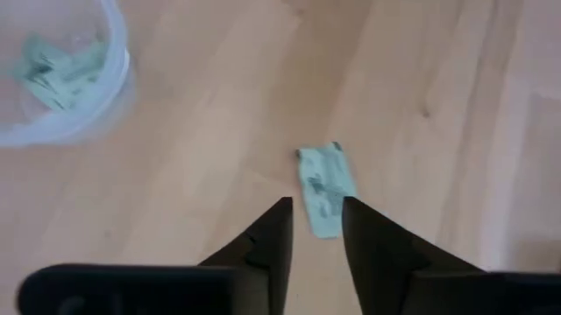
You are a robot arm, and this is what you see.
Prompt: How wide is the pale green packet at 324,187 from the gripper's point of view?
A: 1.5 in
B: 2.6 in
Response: A

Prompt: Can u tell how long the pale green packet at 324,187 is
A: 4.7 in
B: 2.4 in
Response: B

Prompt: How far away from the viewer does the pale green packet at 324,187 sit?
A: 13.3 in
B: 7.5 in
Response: B

